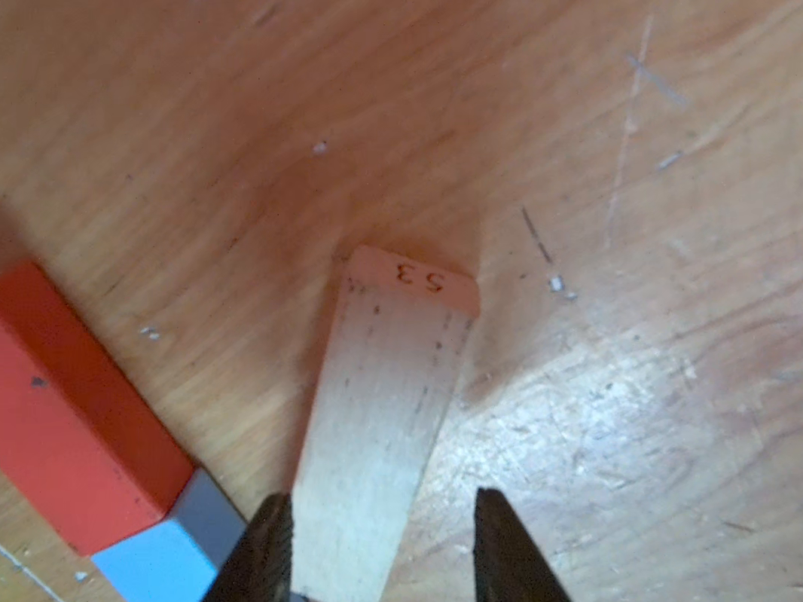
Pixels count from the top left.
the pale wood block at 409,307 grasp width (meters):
0.024
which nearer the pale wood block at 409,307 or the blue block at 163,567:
pale wood block
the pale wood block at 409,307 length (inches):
3.0
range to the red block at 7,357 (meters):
0.106
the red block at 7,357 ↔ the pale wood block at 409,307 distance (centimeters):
8.6
